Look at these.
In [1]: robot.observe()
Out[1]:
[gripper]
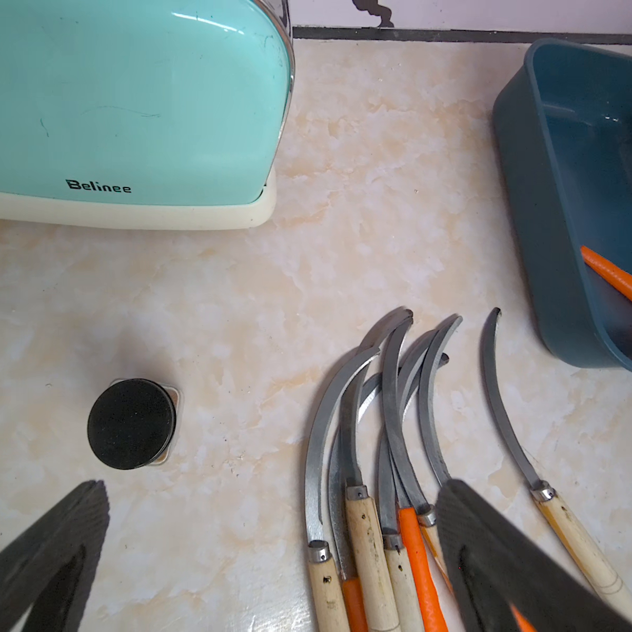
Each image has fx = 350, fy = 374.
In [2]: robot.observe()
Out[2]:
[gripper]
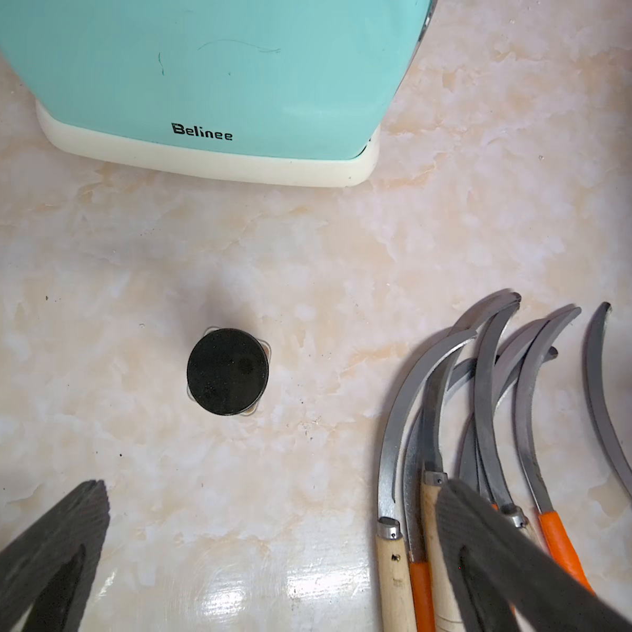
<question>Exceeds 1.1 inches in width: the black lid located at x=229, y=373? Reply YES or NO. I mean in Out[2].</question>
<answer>YES</answer>
